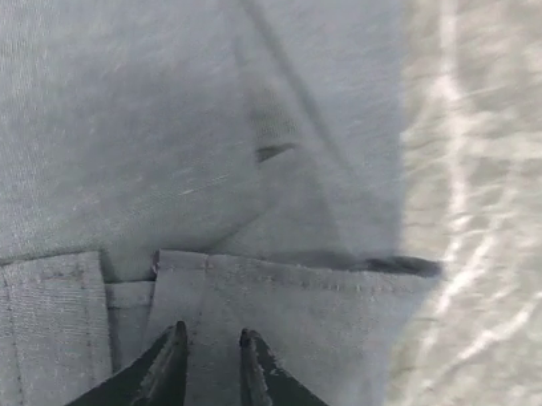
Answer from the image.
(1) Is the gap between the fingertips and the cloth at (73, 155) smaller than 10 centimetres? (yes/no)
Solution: yes
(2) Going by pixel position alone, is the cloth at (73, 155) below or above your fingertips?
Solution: above
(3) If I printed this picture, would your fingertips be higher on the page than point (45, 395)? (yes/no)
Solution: yes
